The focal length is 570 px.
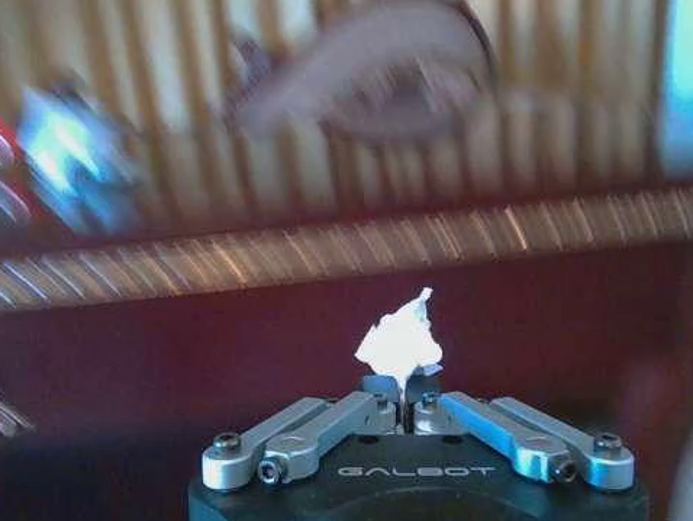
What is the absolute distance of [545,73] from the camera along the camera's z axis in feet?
8.07

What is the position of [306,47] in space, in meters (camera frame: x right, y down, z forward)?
(-0.128, -0.694, 1.841)

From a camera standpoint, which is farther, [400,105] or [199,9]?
[199,9]

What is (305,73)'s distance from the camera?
1829 millimetres

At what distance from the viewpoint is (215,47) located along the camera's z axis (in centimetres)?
230.4

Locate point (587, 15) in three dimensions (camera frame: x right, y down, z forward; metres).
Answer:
(1.043, -1.060, 2.386)

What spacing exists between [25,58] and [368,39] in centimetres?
143.0

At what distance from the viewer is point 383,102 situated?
64.19 inches

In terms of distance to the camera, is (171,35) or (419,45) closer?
(419,45)

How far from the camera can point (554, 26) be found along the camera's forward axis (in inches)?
94.25

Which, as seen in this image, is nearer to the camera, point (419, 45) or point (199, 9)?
point (419, 45)

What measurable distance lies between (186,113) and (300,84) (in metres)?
0.76

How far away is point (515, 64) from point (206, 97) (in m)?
1.33

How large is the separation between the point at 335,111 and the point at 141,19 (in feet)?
3.63

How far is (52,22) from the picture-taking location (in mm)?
2232

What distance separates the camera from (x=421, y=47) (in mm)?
1779

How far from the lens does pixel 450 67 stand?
1630mm

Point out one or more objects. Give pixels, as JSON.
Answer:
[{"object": "paper wad", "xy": [397, 337]}]
